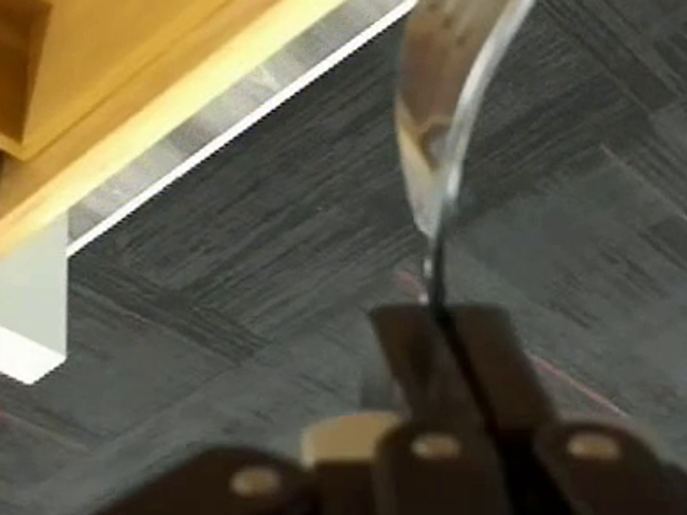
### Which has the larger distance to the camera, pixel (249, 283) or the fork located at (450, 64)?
Pixel (249, 283).

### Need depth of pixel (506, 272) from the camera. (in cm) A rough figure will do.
182 centimeters.

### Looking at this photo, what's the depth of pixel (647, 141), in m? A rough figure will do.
1.65 meters.

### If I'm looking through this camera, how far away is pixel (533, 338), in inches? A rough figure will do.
77 inches.

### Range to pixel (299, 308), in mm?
1829 millimeters.

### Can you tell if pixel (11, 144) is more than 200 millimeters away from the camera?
Yep.

